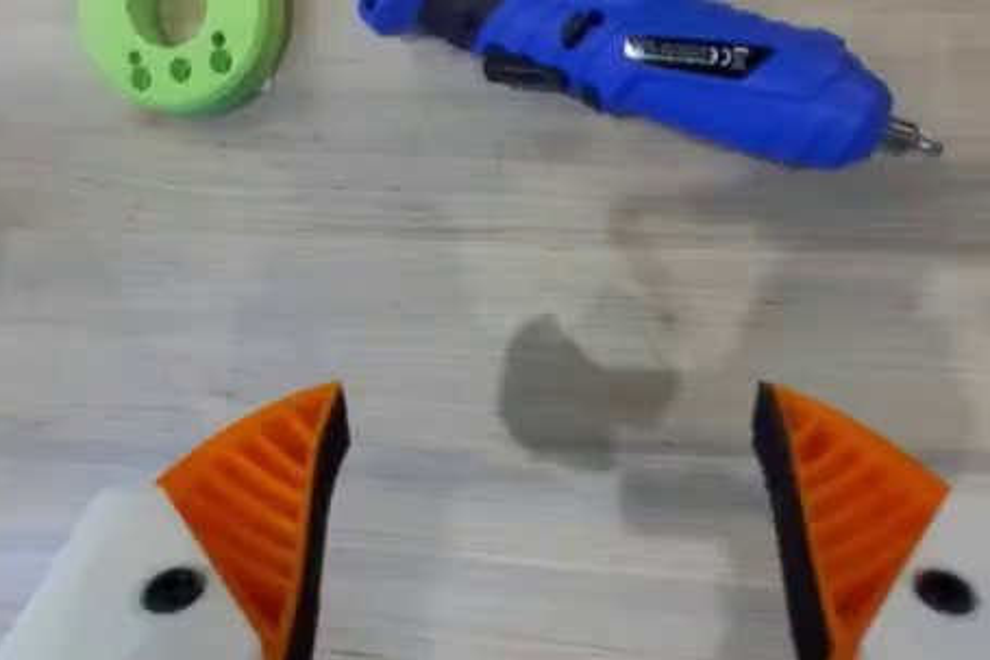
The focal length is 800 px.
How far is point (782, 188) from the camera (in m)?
0.322
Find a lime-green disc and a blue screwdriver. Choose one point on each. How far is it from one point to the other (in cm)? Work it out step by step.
Lime-green disc: pixel (199, 77), depth ≈ 33.3 cm
Blue screwdriver: pixel (745, 79), depth ≈ 28.1 cm
Gap across the image ≈ 21.7 cm
Depth gap = 33.3 − 28.1 = 5.2 cm
Total distance = √(gap across the image² + depth gap²) = √(21.7² + 5.2²) = 22.3 cm
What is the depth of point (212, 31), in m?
0.329
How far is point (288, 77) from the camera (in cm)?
34.8
